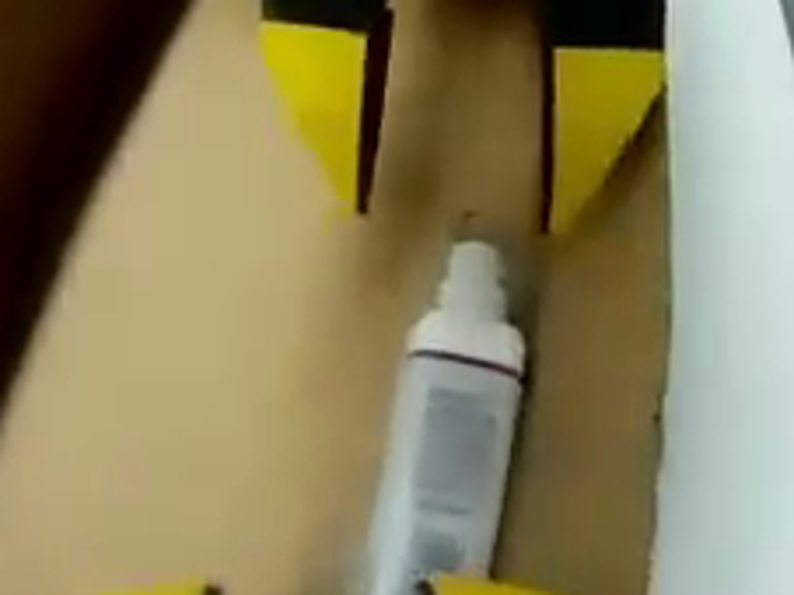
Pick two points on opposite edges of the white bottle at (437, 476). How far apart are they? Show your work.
Actual size ≈ 2.6 cm
Edge pixels: (381, 466), (501, 488)
Size in pixels = √((501 - 381)² + (488 - 466)²) = 122 px
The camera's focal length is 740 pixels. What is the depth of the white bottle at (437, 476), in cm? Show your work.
Depth = focal length · actual size / size in pixels = 740 · 2.6 / 122 = 15.8 cm
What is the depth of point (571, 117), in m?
0.128
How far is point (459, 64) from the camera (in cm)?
23.9
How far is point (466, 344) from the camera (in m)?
0.163
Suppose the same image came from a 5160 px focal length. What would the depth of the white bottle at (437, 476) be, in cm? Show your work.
Depth = focal length · actual size / size in pixels = 5160 · 2.6 / 122 = 110.0 cm
